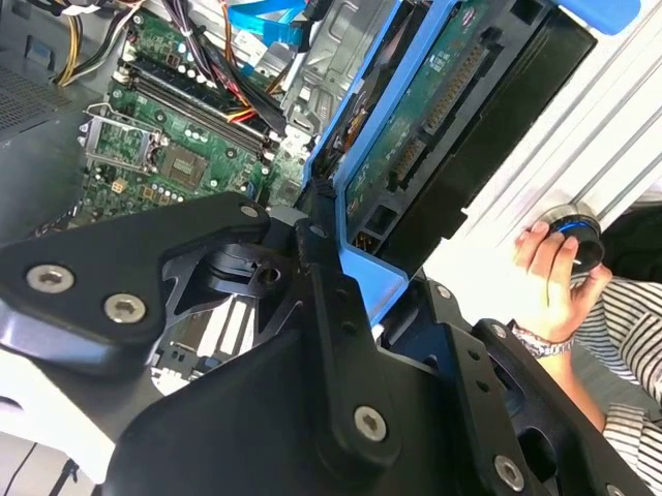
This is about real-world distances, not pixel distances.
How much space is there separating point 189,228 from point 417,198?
0.063m

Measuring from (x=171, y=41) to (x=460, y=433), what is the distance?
399 millimetres

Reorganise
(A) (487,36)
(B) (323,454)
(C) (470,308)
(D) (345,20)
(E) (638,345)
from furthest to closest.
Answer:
(E) (638,345), (C) (470,308), (D) (345,20), (A) (487,36), (B) (323,454)

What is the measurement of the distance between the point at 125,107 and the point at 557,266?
1.506ft

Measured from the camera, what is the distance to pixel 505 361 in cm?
10.8

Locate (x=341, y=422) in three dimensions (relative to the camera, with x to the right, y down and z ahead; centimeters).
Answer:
(0.2, 2.6, 6.1)

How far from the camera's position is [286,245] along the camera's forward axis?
0.119 m

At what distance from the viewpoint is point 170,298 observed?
92 mm

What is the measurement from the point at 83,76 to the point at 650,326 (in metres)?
0.880

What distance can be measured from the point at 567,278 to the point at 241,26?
1.268ft

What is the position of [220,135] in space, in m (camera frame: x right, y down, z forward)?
(-0.107, -0.109, 0.404)

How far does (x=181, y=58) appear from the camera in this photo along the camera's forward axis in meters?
0.368

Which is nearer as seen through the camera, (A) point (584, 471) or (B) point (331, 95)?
(A) point (584, 471)

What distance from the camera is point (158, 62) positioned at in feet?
1.221

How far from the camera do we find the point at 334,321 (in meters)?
0.081

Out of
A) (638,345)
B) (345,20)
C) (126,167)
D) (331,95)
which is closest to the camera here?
(345,20)

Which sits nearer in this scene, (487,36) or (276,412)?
(276,412)

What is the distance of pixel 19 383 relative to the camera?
62 millimetres

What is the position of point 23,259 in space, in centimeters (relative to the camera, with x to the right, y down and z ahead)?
(-4.8, 0.2, 6.4)

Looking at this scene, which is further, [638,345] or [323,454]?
[638,345]

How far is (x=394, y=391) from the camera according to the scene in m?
0.081

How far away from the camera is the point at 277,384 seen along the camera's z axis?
2.78 inches

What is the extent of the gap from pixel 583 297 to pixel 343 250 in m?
0.451
